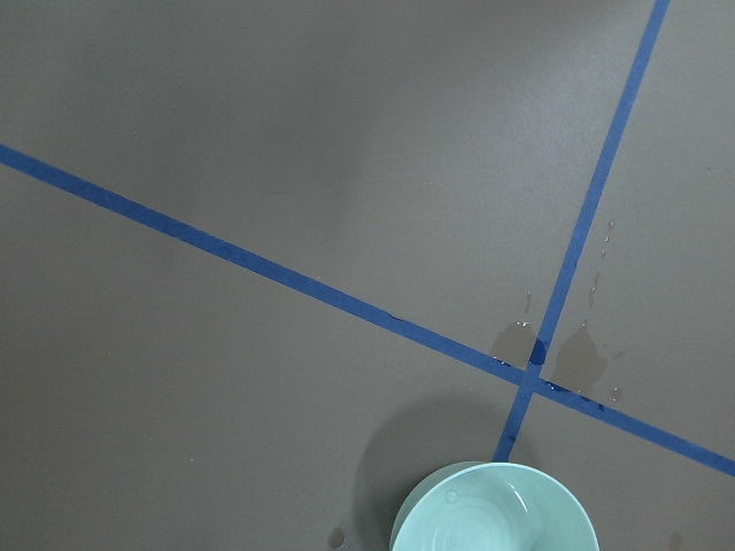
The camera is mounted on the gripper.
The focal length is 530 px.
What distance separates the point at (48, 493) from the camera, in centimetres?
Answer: 29.1 centimetres
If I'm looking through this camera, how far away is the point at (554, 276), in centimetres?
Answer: 34.5 centimetres
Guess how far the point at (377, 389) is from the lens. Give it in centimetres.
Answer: 32.3 centimetres
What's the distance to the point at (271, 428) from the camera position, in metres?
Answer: 0.312 metres
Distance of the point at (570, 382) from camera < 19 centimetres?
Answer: no
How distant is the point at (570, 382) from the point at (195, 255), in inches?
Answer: 9.7 inches
